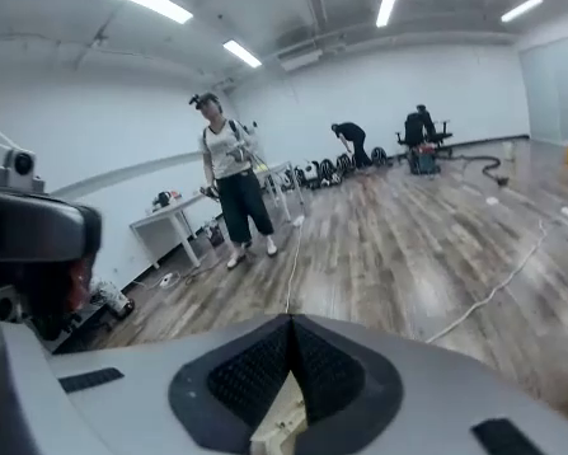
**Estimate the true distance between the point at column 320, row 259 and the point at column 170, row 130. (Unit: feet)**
My estimate is 11.5 feet.

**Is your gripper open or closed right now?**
The gripper looks closed, with its two dark fingers meeting at the far end.

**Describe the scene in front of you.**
You are in a large room with white walls, a wood-look floor and bright ceiling lights. A person in a light top and dark, wide-legged trousers stands near white tables, while someone in dark clothing bends over by a row of black objects near the back wall. Cables run across the floor, and dark office chairs stand further back on the right.

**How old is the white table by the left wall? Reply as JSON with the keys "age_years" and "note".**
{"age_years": null, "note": "The table's age can't be told from the photo."}

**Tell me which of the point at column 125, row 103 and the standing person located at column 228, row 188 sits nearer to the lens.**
I'd say the standing person located at column 228, row 188.

